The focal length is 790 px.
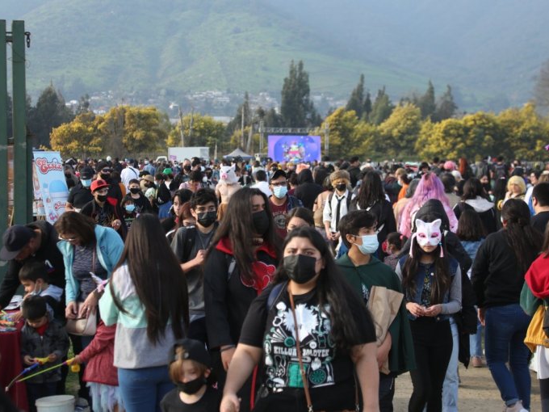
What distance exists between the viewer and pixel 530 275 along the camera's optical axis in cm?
574

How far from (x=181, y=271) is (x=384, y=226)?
4.74 metres

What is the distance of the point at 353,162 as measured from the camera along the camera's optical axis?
17.3m

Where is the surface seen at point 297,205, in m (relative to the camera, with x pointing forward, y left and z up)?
(10.00, -0.29, 0.01)

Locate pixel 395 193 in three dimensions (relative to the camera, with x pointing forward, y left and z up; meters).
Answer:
(14.25, -2.20, 0.23)

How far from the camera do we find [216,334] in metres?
4.69

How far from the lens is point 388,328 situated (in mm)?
4782

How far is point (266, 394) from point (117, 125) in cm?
7749

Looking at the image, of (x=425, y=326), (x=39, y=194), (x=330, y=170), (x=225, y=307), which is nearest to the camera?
(x=225, y=307)

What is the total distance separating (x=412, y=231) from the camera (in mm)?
6154

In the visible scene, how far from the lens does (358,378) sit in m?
3.81

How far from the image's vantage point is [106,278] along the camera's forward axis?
641cm

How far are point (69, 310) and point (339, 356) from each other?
10.4 feet

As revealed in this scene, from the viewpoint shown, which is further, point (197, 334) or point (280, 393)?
point (197, 334)

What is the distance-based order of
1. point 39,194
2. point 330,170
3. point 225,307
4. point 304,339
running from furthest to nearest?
1. point 330,170
2. point 39,194
3. point 225,307
4. point 304,339

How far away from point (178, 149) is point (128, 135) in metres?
18.8

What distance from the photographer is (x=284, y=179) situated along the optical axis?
32.6 ft

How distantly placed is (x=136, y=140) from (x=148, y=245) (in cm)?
7661

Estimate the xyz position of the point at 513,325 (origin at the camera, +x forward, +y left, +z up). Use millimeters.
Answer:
(6493, -1991, -994)

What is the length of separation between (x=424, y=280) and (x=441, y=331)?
40 centimetres

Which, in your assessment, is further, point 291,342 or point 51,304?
point 51,304

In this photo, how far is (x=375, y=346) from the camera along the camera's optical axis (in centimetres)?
382

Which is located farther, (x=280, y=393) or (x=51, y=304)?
(x=51, y=304)
